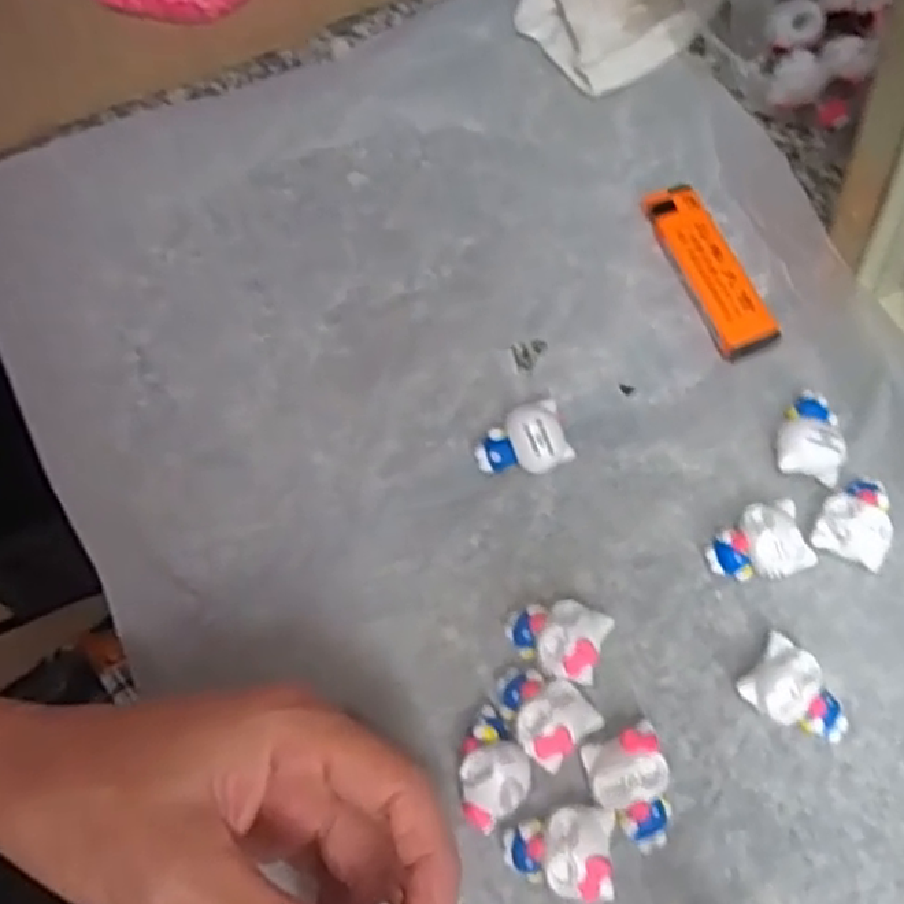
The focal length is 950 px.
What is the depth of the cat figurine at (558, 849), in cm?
29.5
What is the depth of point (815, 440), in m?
0.343
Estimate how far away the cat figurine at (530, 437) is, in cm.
35.5
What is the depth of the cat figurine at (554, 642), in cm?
32.4
